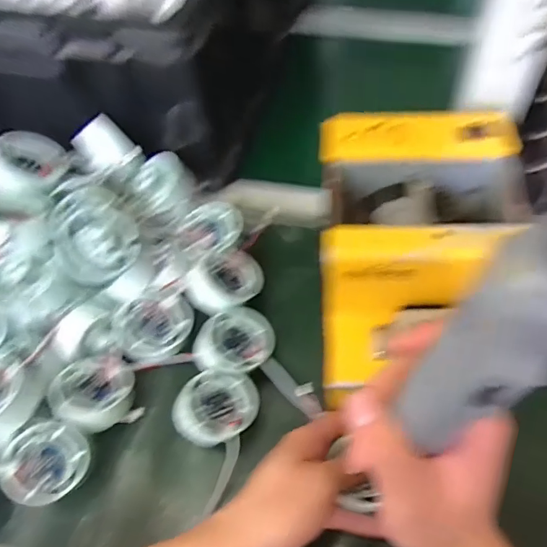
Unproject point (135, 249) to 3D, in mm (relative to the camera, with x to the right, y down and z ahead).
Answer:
(-114, -14, 428)

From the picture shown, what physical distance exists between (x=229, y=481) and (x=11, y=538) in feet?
0.550

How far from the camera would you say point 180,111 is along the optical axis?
18.67 inches

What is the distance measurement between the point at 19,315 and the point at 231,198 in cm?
23.4

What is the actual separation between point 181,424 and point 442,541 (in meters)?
0.217

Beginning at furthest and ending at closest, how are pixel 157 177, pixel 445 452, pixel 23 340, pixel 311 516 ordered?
pixel 157 177, pixel 23 340, pixel 311 516, pixel 445 452

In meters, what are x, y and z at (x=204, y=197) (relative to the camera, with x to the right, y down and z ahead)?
(-0.067, -0.071, 0.519)

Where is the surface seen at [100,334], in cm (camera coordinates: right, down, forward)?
(-14.2, 5.7, 40.7)

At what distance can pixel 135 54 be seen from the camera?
1.416 feet

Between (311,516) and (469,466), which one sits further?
(311,516)

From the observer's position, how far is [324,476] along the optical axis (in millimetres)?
263

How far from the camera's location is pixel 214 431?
35.5 cm

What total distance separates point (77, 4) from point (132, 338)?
11.77 inches

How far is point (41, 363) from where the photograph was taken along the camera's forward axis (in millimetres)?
390

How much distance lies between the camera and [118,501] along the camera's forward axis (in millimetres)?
350

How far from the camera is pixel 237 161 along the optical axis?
1.862 ft

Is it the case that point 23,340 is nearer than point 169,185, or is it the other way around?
point 23,340

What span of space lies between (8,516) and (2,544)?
2.0 cm

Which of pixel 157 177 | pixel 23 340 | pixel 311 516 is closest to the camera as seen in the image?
pixel 311 516

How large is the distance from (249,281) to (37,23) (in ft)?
0.923

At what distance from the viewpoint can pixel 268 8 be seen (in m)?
0.709

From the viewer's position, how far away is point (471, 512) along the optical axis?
0.652 feet

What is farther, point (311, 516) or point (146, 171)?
point (146, 171)
